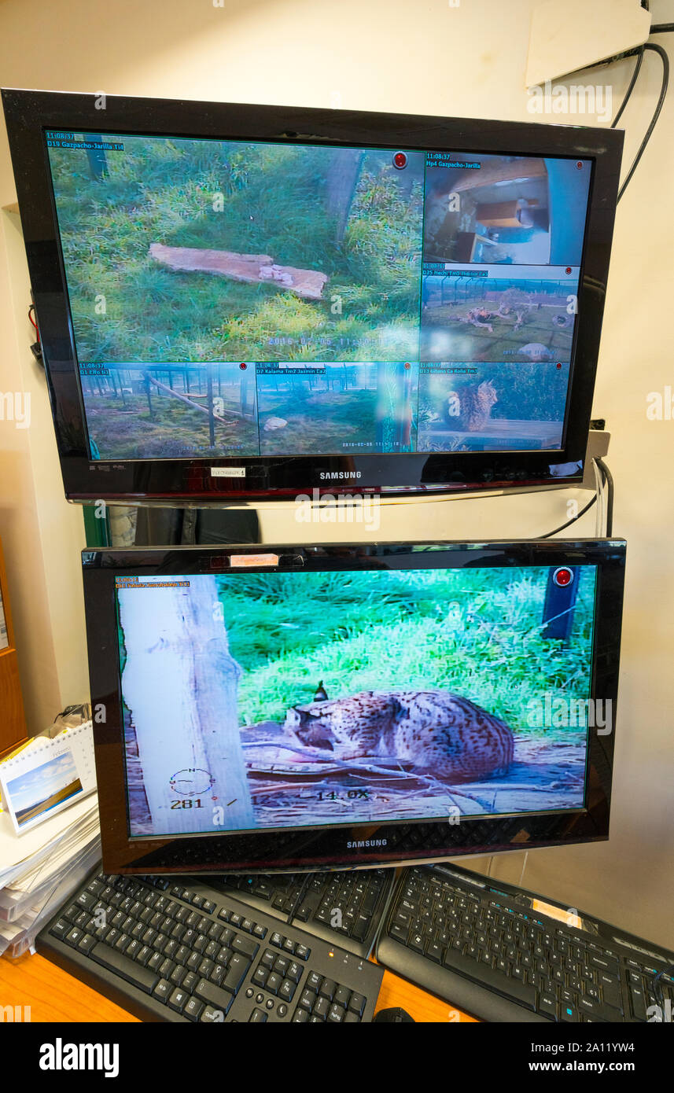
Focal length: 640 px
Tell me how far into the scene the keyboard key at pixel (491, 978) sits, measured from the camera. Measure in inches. 29.0
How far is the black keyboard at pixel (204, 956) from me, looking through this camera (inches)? 29.2
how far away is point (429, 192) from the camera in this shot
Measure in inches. 28.8
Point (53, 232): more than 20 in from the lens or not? Yes.
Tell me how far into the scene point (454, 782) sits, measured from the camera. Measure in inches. 32.0
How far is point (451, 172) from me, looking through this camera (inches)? 28.7
